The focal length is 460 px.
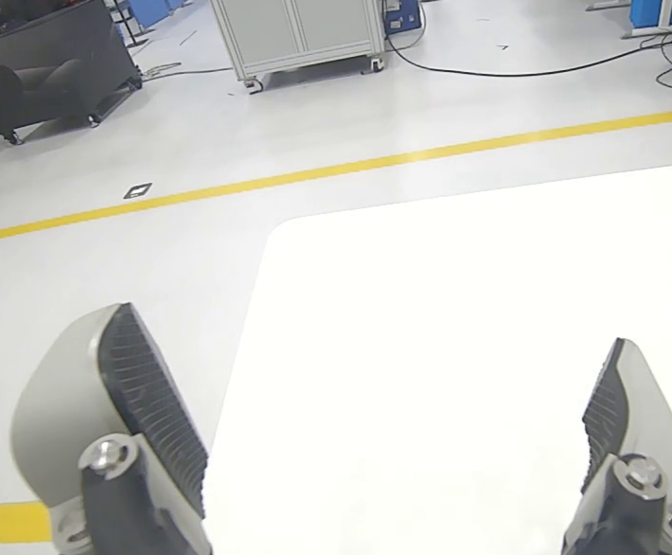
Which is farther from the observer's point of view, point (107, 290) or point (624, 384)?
point (107, 290)

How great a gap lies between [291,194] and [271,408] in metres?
1.728

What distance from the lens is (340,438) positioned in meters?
0.288

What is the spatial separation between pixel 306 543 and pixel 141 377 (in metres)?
0.192

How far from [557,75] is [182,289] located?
209.8 cm

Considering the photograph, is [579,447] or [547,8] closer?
[579,447]

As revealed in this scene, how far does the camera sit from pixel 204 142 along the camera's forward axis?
2.660 m

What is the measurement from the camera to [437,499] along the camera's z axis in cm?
24.2

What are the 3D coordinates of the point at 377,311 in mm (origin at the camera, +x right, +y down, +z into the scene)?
(33, 27, 365)

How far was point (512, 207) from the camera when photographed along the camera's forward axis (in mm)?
423

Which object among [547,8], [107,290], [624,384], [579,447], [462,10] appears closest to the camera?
[624,384]

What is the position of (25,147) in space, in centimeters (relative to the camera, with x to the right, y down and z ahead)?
(-215.3, -89.7, 341.5)

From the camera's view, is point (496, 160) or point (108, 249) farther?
point (108, 249)

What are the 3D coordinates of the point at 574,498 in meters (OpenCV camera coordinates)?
(0.129, 0.120, 0.221)

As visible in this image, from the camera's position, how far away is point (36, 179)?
9.405ft

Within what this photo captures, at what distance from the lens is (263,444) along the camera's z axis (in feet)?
0.983

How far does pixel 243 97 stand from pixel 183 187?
1.100 meters

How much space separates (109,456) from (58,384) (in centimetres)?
2.0

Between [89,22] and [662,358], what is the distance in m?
3.938

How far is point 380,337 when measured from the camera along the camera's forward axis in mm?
344

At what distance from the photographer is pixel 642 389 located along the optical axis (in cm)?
9.2

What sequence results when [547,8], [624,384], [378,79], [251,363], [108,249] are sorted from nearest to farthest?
1. [624,384]
2. [251,363]
3. [108,249]
4. [378,79]
5. [547,8]

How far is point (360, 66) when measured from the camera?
120.11 inches
